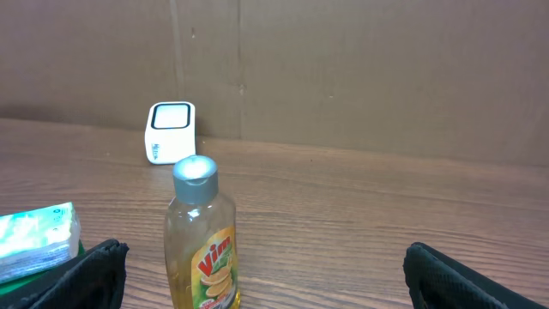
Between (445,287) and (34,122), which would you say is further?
(34,122)

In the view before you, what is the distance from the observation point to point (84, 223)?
0.373m

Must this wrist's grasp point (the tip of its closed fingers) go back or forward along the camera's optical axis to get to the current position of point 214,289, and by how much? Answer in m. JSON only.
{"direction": "forward", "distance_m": 0.128}

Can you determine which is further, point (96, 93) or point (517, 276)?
point (96, 93)

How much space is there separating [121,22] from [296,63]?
1.263 feet

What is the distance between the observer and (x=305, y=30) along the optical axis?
53.6 centimetres

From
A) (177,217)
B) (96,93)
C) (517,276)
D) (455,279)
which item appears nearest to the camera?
(455,279)

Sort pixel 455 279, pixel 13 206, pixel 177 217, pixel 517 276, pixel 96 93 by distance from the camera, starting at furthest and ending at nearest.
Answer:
pixel 96 93 > pixel 13 206 > pixel 517 276 > pixel 177 217 > pixel 455 279

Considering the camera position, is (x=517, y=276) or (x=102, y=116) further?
(x=102, y=116)

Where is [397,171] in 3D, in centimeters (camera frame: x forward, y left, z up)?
(53.4, -24.1, -3.4)

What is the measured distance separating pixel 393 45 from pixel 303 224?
37.9 centimetres

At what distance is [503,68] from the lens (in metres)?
0.506

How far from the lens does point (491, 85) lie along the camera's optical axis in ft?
1.709

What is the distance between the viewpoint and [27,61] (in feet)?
2.203

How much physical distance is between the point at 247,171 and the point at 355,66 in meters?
0.295

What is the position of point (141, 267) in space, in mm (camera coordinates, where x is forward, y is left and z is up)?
(312, 147, -129)

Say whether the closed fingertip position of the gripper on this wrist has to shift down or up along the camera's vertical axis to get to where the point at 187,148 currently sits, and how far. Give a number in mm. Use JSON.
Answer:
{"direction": "up", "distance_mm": 43}

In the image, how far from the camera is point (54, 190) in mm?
442

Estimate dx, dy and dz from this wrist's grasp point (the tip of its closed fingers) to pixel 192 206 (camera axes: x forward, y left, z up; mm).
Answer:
(100, 55, -2)

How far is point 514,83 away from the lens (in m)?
0.514

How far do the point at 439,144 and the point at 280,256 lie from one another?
44.8cm

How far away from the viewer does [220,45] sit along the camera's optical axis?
0.574 metres

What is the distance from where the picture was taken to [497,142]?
56.1 cm

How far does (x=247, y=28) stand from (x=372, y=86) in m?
0.275

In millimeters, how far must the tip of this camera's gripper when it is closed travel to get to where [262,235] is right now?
281

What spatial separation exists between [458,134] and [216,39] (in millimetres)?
535

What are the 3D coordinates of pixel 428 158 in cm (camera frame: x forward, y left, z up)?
(58.9, -33.3, -1.1)
